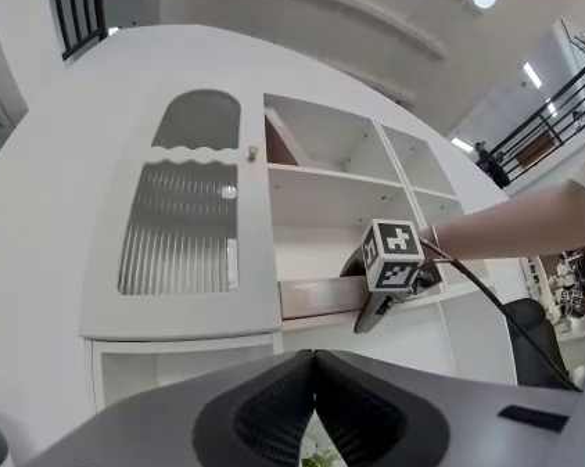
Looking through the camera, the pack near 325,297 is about 31.8 cm away.
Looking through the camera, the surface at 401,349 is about 54.2 cm away.
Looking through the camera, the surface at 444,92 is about 343.0 cm away.
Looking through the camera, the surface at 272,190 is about 48.2 cm away.
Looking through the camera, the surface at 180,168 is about 35.3 cm away.
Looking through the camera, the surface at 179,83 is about 46.8 cm away.
